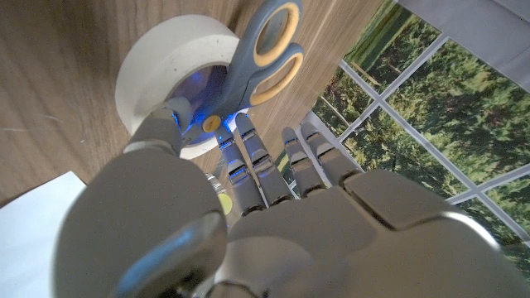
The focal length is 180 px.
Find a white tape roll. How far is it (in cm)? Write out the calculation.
Location: (190, 44)
Endpoints: (116, 99), (221, 24)
Apparent size = √((221 - 116)² + (99 - 24)²) = 129 px
Actual size ≈ 8.3 cm
Depth = focal length × actual size / apparent size = 180 × 8.3 / 129 = 11.6 cm
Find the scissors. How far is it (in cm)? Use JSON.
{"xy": [266, 53], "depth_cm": 14.6}
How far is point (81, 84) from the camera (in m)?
0.105
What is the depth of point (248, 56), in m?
0.131
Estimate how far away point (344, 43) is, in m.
0.337
